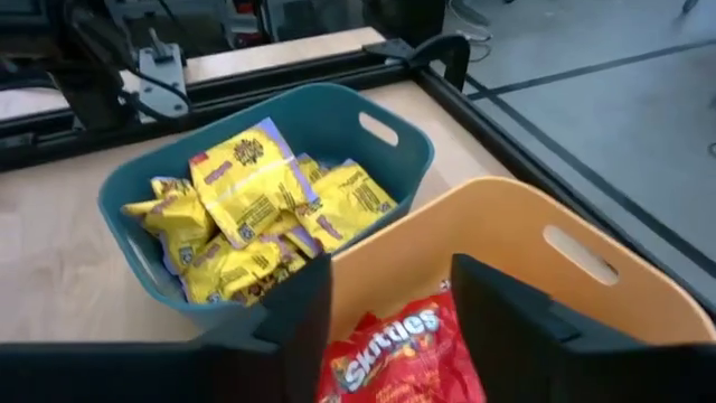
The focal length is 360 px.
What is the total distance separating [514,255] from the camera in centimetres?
25.6

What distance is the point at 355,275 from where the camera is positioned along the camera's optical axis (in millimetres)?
213

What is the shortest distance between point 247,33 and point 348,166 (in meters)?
2.35

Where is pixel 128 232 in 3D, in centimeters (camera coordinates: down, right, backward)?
(1.8, -14.5, -22.6)

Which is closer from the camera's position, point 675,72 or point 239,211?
point 239,211

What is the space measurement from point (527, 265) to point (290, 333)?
228 mm

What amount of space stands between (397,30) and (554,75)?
40.99 inches

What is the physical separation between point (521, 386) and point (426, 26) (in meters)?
2.64

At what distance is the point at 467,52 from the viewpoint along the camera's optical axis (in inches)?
19.34

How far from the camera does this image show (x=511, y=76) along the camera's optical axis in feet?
7.62

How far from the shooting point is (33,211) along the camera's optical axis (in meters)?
0.33

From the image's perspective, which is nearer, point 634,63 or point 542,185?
point 542,185

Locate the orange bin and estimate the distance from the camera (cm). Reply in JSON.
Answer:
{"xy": [627, 297], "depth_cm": 19.9}

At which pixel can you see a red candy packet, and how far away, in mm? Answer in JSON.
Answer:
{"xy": [398, 353], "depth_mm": 183}

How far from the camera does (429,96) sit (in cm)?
45.8

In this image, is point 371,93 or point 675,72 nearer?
point 371,93

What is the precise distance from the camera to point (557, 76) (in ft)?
7.56

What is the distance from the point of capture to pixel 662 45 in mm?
2617

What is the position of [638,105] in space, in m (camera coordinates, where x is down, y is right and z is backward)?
(-0.559, 1.582, -2.061)
